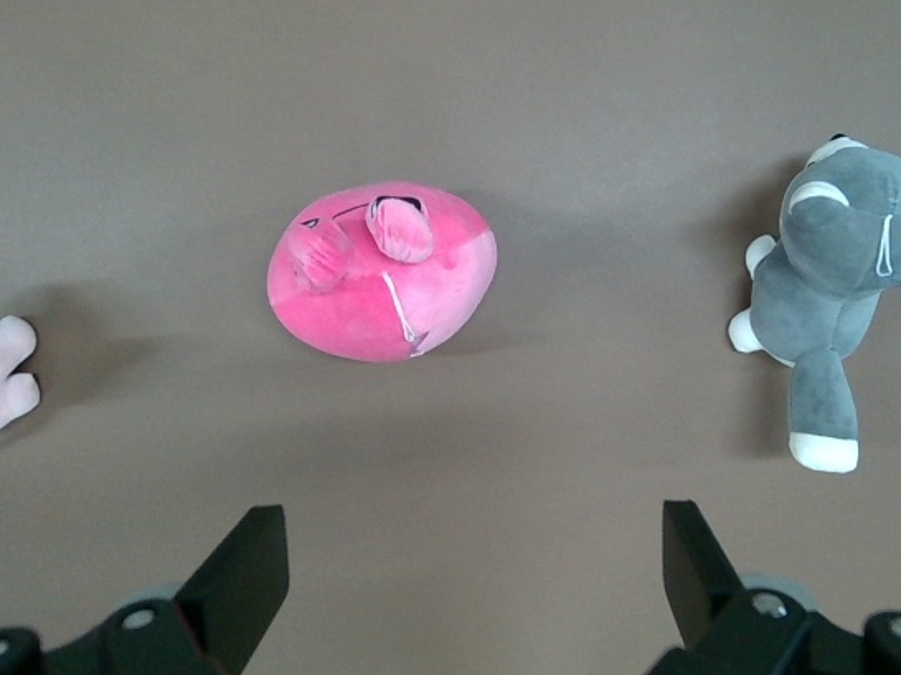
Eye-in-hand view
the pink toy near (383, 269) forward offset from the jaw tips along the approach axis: 0.30 m
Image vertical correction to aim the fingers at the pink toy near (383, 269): Up
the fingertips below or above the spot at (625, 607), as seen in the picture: Above
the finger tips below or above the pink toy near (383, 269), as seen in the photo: Below
